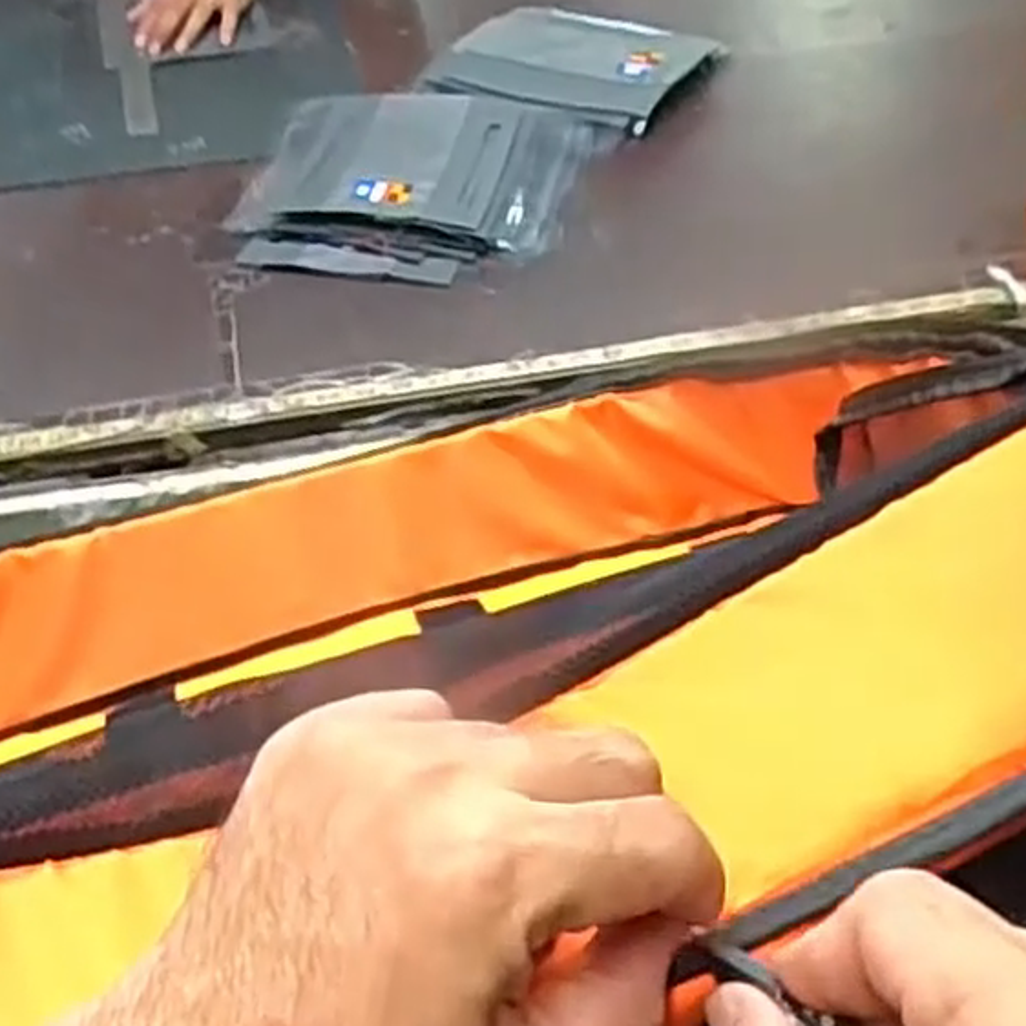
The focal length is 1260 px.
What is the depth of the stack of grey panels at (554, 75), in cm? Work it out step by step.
Edges: (418, 86), (726, 48)
Physical size: about 30.0 cm
Apparent size = sqrt((726 - 418)^2 + (86 - 48)^2) = 310 px
Distance = focal length * physical size / apparent size = 1260 * 30.0 / 310 = 121.9 cm
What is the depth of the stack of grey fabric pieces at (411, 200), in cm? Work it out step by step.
Edges: (224, 226), (596, 132)
Physical size: about 32.6 cm
Apparent size = sqrt((596 - 224)^2 + (226 - 132)^2) = 384 px
Distance = focal length * physical size / apparent size = 1260 * 32.6 / 384 = 107.0 cm
